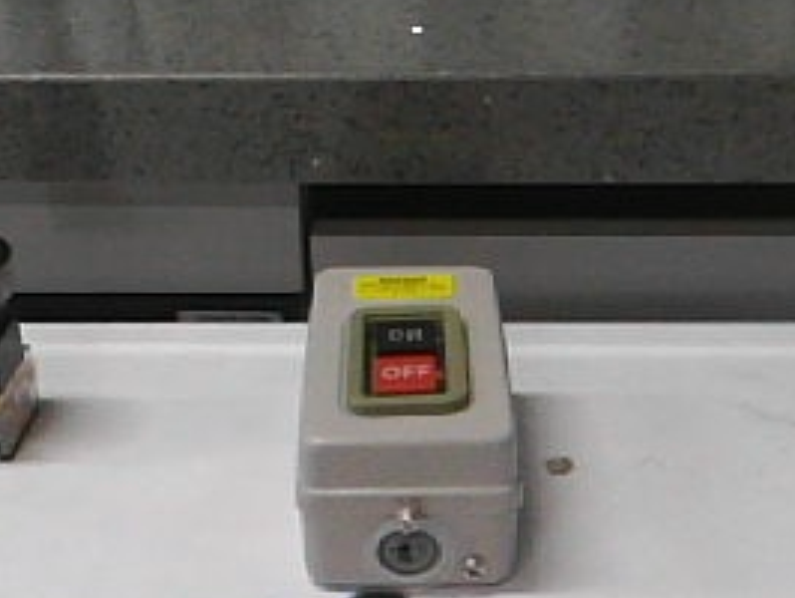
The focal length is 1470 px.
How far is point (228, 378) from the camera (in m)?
0.501
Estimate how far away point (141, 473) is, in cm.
45.2
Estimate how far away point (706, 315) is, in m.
0.531
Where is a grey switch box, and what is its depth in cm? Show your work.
Position in the image: (407, 435)
Opposite edges: (300, 427), (512, 427)
Apparent span = 512 - 300 = 212 px
Real span ≈ 5.5 cm
Distance from the camera = focal length * real span / apparent span = 1470 * 5.5 / 212 = 38.1 cm
